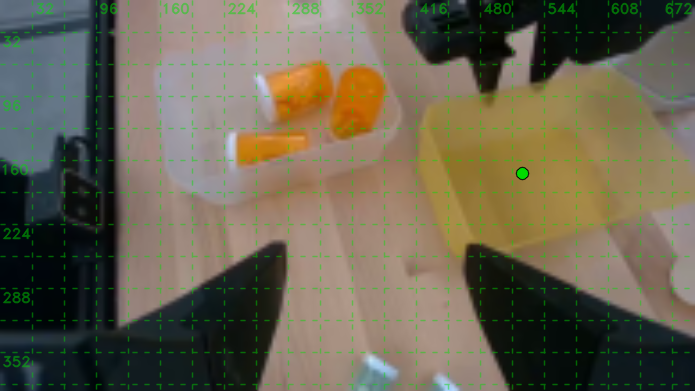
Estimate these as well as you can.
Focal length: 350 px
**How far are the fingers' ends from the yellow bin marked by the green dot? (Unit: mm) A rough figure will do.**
The yellow bin marked by the green dot is 283 mm away.

